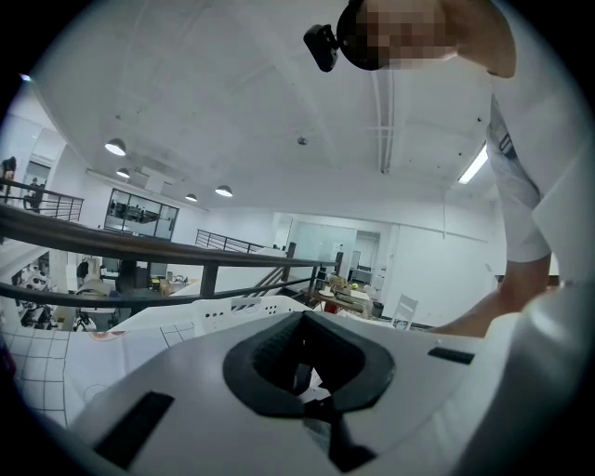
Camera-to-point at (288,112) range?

It's roughly 2.05 m from the lens.

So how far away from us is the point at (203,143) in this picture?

The depth is 2.93 m.

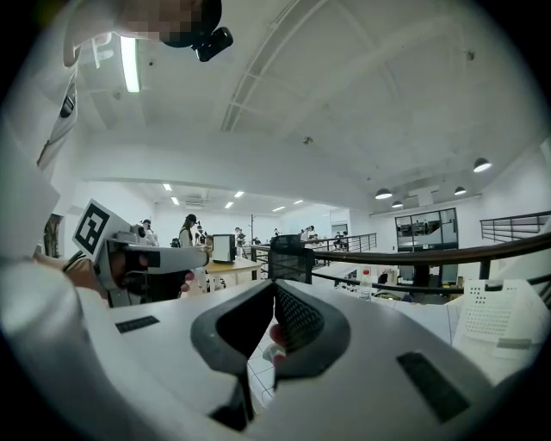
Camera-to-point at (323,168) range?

It's roughly 3.76 m from the lens.

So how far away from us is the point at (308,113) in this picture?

The depth is 2.16 m.

